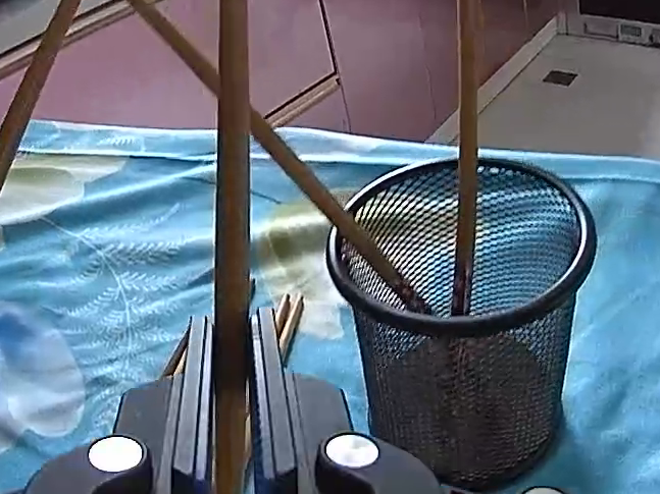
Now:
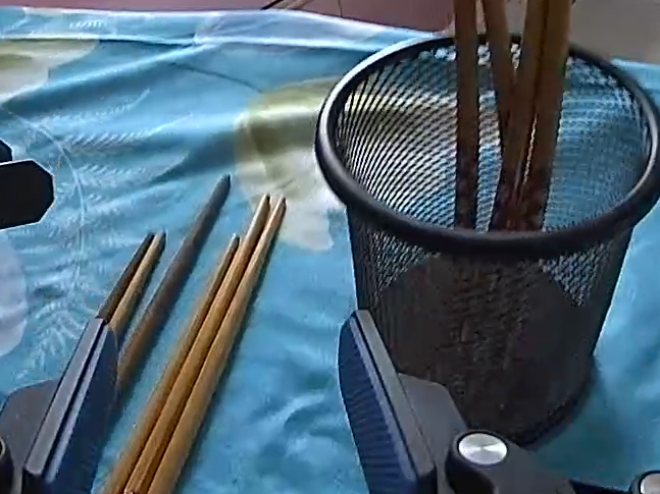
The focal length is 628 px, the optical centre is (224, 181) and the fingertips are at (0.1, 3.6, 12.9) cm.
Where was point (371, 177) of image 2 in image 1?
[372, 278]
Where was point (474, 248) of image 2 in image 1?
[449, 329]
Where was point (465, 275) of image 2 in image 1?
[451, 352]
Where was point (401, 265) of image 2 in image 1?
[398, 348]
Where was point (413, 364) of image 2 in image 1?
[412, 421]
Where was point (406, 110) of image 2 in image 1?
[404, 217]
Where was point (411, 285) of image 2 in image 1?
[408, 363]
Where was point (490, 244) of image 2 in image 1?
[459, 326]
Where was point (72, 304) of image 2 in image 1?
[125, 390]
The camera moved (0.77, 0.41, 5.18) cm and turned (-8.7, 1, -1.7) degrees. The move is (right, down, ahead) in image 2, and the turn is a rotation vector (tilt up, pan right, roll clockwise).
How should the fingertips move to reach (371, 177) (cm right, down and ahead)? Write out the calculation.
In image 1: (372, 278)
Lens distortion: too large to triangulate
Depth by eye ≈ 17.4 cm
Right of the camera = (x − centre x) × depth / focal length = (371 − 224) × 17.4 / 628 = 4.1 cm
Down from the camera = (y − centre y) × depth / focal length = (177 − 181) × 17.4 / 628 = -0.1 cm
Offset = (right, down, depth) − fingertips = (4.1, -0.1, 17.4) − (0.1, 3.6, 12.9) = (4.0, -3.7, 4.5) cm
Between the fingers? no
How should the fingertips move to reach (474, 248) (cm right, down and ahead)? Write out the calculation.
In image 1: (449, 329)
Lens distortion: significant, but it mostly cancels in the depth
With the camera's turn undone = (449, 329) rotated by (8.7, -1, 1.7) degrees = (428, 237)
Disparity in x = 428 − 474 = -46 px
Pixels from centre = 428 − 224 = 204 px
Depth = (focal length × move right − pixels from centre × move ahead) / disparity = (628 × 0.77 − 204 × 5.18) / (-46) = (483.56 − 1056.72) / (-46) = -573.16 / (-46) = 12.5 cm
Right of the camera ≈ 5.3 cm
Down from the camera ≈ 1.4 cm
Offset = (right, down, depth) − fingertips = (5.3, 1.4, 12.5) − (0.1, 3.6, 12.9) = (5.2, -2.2, -0.4) cm
Between the fingers? no
